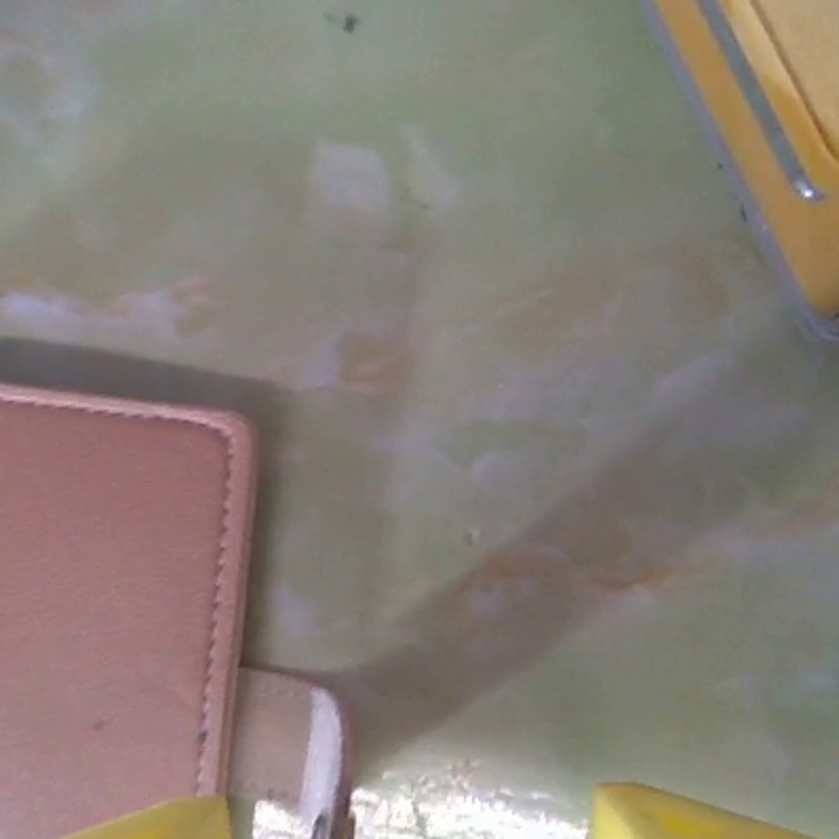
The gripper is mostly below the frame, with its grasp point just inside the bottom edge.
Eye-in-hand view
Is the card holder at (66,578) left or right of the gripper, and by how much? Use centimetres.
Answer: 5.6 centimetres left
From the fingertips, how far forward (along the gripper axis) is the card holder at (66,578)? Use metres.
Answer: 0.049 metres
